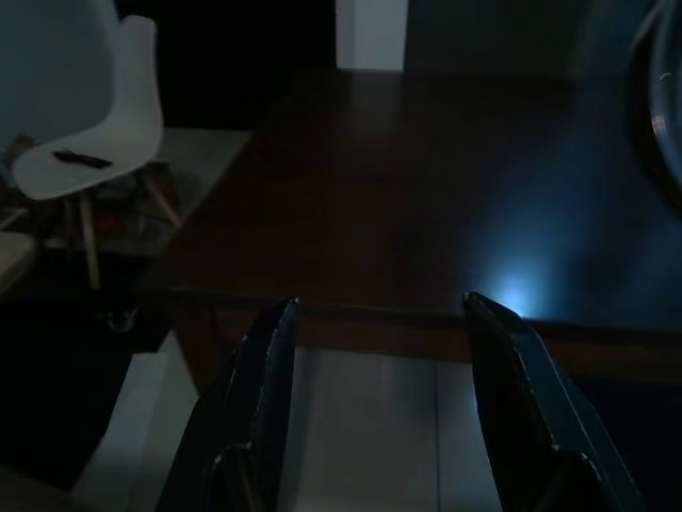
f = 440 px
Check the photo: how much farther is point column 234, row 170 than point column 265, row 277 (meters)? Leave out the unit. 0.141
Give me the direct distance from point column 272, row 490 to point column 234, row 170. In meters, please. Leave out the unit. 0.465
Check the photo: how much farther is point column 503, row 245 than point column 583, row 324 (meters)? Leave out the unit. 0.072
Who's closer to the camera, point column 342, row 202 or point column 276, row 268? point column 276, row 268
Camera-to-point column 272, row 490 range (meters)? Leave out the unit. 0.075
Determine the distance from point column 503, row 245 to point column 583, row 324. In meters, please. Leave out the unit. 0.100
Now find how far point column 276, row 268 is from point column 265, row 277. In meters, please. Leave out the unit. 0.014
